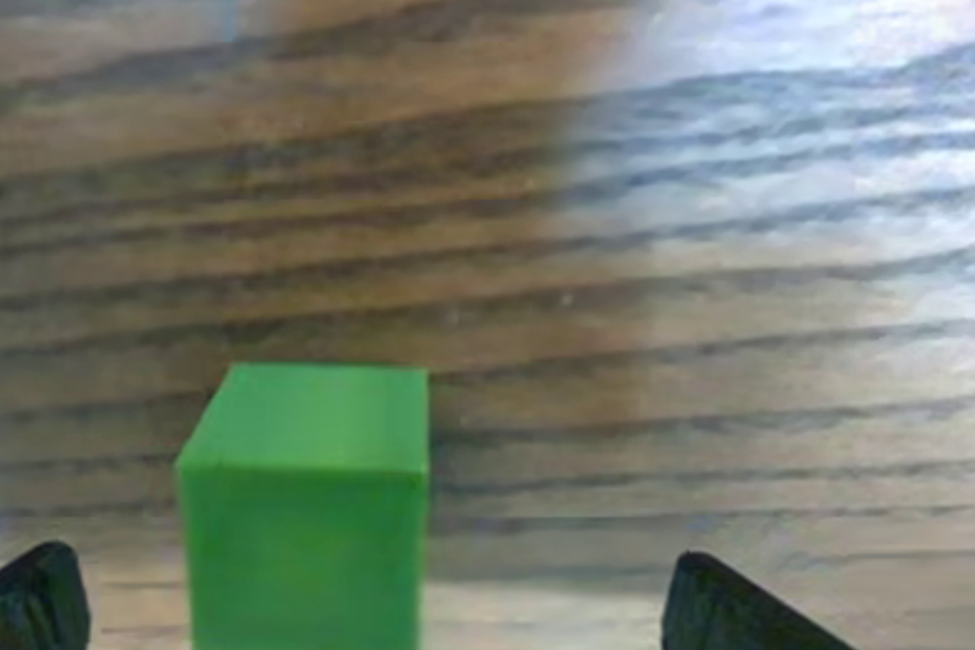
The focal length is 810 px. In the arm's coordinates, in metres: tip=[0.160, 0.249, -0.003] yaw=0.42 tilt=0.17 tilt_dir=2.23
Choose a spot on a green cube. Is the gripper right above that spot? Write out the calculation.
Green cube: at (304, 508)
Where the gripper would land: (372, 593)
Gap right in the image ≈ -0.007 m
Gap up in the image ≈ 0.017 m
Image right, in the arm's axes = (cos(yaw), sin(yaw)) = (cos(0.42), sin(0.42)) = (0.913, 0.408)
Image up, in the arm's axes = (-sin(yaw), cos(yaw)) = (-0.408, 0.913)
Move = gap right × image right + gap up × image up = -0.007 × (0.913, 0.408) + 0.017 × (-0.408, 0.913) = (-0.013, 0.013) m
Goal = tip + move = (0.160, 0.249) + (-0.013, 0.013) = (0.147, 0.262) m
Distance to move = √((-0.013)² + 0.013²) = 0.018 m
Lined up (within 0.02 m)? 0.018 < 0.02, so yes
